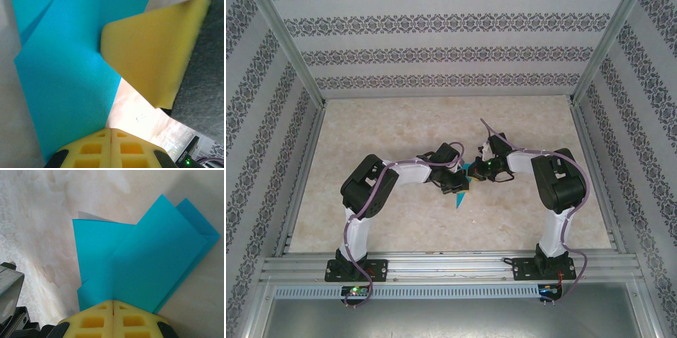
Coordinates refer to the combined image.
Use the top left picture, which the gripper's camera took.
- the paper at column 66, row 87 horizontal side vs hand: left
